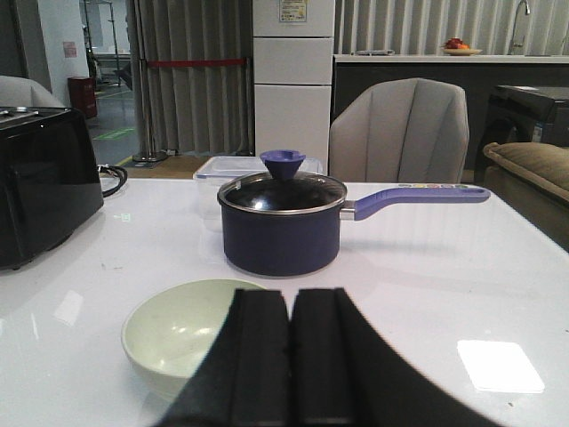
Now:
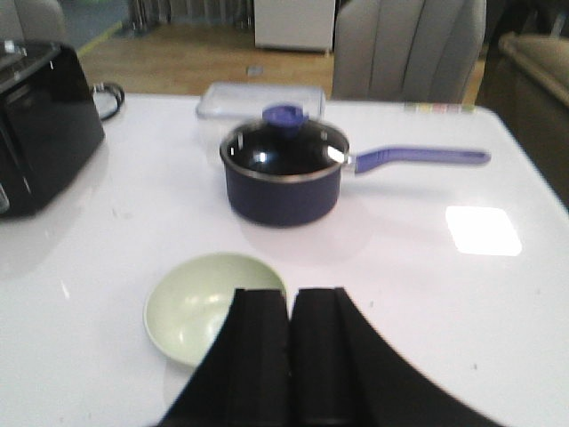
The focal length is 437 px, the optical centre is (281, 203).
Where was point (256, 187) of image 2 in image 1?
[252, 226]
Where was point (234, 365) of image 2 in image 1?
on the gripper
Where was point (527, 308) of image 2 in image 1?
[558, 342]
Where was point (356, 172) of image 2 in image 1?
[356, 217]
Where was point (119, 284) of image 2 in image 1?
[99, 326]
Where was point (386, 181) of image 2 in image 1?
[387, 238]
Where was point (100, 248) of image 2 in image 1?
[83, 295]
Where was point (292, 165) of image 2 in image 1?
[289, 203]
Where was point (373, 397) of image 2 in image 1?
on the gripper
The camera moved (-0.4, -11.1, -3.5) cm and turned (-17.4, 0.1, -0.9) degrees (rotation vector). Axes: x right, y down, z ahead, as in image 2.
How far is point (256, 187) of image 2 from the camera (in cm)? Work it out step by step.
In image 1: (252, 226)
Lens distortion: small
Without the rotation = (252, 226) rotated by (17.4, -0.1, 0.9) degrees = (251, 90)
Parallax in y = 90 - 187 = -97 px
Pixels from centre = 90 - 203 = -113 px
Depth = (focal length · move down - pixels from centre · move ahead) / parallax = (437 · (-11.1) - (-113) · (-3.5)) / (-97) = (-4850.7 - 395.5) / (-97) = -5246.2 / (-97) = 54.1 cm
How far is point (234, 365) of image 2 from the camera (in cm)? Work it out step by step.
In image 1: it moves with the camera, so can't triangulate
Depth ≈ 8.5 cm
